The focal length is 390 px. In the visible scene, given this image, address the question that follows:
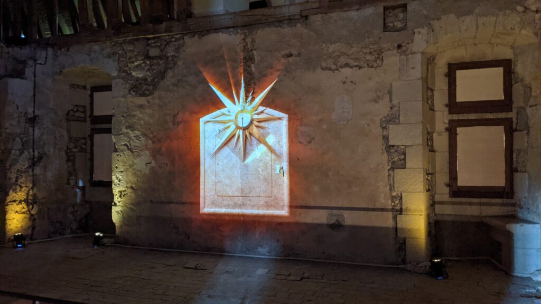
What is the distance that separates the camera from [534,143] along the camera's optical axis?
4.53 meters

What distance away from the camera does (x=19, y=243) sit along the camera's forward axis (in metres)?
5.99

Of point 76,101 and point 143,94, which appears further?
point 76,101

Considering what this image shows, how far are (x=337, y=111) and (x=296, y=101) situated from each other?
0.57 meters

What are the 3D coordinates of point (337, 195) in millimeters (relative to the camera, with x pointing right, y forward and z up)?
(849, 4969, -554)

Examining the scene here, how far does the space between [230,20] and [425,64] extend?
268 cm

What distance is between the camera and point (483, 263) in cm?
483

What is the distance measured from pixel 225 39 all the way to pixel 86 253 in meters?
3.70

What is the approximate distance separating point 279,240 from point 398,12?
327 cm

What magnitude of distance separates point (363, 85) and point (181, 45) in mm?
2741

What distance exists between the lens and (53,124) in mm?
6723

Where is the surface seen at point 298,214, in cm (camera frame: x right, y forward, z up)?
(36, 512, -82)

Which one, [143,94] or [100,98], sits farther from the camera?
[100,98]

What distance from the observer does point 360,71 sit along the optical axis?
4918 mm

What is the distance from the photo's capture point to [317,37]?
5.11 metres

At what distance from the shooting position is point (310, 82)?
512 centimetres

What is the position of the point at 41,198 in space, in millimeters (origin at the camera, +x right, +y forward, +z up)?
(-3814, 6516, -770)

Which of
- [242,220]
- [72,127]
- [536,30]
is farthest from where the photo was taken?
[72,127]

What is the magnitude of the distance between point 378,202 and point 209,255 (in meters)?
2.41

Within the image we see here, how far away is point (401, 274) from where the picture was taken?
176 inches

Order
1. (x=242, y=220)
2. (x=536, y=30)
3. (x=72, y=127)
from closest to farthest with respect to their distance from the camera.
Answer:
1. (x=536, y=30)
2. (x=242, y=220)
3. (x=72, y=127)

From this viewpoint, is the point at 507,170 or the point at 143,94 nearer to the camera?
the point at 507,170

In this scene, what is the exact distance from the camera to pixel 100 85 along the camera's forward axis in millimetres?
7270
